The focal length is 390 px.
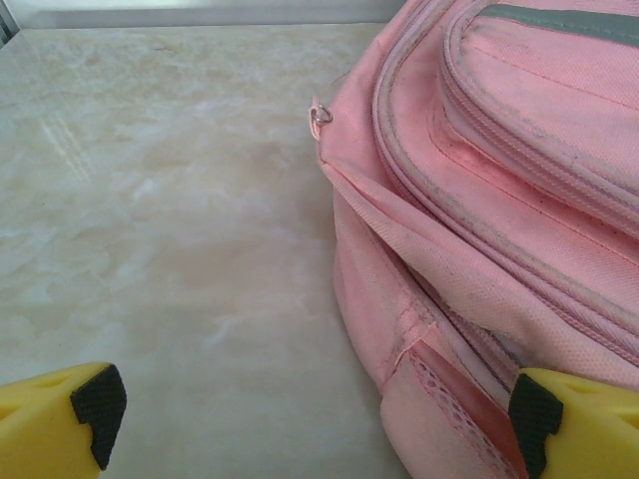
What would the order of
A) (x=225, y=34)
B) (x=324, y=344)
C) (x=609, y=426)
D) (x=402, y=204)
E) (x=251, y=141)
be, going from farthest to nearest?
(x=225, y=34) > (x=251, y=141) > (x=324, y=344) > (x=402, y=204) > (x=609, y=426)

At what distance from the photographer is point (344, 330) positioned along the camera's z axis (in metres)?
0.171

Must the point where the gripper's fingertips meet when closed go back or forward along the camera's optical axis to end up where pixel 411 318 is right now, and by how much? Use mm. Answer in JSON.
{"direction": "forward", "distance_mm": 26}

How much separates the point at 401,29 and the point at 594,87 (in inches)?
3.78

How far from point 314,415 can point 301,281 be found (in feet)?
0.199

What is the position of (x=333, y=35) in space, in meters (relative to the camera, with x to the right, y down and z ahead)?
(0.019, -0.185, 0.349)

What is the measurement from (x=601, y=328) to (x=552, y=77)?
8.2 centimetres

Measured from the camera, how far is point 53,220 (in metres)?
0.215

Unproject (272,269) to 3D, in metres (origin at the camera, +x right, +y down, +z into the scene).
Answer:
(-0.020, 0.013, 0.191)

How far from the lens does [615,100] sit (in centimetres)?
12.0

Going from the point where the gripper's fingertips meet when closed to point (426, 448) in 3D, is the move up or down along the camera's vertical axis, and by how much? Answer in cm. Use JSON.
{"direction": "down", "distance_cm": 2.5}

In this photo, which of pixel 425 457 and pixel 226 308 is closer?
pixel 425 457

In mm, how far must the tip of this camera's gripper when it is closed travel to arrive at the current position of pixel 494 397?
47

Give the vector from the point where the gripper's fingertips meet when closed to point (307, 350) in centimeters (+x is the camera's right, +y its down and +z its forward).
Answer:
(-0.3, 1.1, 7.2)

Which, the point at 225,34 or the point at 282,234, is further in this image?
the point at 225,34

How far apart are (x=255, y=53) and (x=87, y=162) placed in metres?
0.166

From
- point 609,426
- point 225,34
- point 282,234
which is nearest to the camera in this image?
point 609,426

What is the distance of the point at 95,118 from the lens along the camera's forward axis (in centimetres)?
27.5

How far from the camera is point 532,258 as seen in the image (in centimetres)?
11.3

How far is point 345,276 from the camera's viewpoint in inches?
6.32

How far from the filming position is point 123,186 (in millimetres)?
231

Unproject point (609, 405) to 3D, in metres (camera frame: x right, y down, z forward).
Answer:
(0.054, 0.030, 0.071)

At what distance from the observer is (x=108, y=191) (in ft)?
0.749

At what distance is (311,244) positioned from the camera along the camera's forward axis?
20.1cm

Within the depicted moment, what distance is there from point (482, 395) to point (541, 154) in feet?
0.239

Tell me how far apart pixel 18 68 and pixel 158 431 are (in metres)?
0.336

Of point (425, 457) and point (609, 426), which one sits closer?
point (609, 426)
